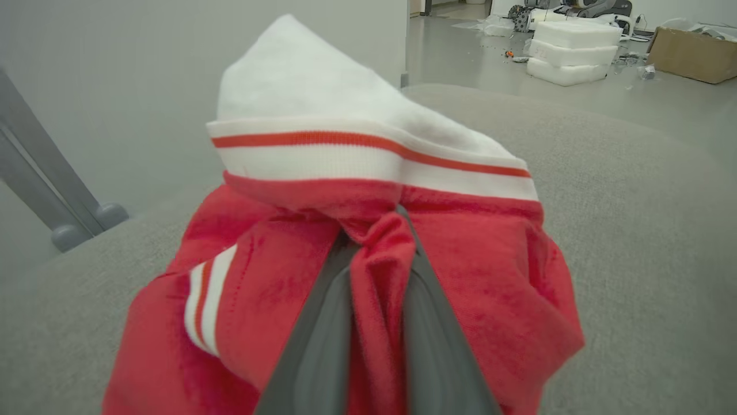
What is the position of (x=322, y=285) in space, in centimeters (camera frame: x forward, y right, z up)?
(6.9, -1.1, -2.1)

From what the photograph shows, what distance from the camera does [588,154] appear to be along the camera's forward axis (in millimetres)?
308

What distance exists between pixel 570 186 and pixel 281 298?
0.283 metres

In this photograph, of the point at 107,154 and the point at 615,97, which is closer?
the point at 107,154

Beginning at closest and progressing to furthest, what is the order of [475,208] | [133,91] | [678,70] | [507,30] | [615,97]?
[475,208]
[133,91]
[615,97]
[678,70]
[507,30]

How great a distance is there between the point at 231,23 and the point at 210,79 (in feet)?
0.377

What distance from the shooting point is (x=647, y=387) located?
0.136 meters

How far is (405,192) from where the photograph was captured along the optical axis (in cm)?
10.1

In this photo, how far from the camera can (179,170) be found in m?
0.559

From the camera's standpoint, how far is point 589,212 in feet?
0.766

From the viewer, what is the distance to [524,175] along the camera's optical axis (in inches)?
5.09

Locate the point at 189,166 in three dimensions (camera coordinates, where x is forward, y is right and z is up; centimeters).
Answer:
(57.2, -36.8, 6.7)

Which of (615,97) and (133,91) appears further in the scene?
(615,97)

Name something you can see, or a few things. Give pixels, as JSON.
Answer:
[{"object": "cardboard box", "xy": [694, 55]}]

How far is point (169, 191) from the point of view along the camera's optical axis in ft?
1.825

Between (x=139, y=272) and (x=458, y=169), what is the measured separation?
0.744 ft

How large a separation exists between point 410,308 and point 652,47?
9.099 ft

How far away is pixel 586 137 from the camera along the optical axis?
13.48 inches
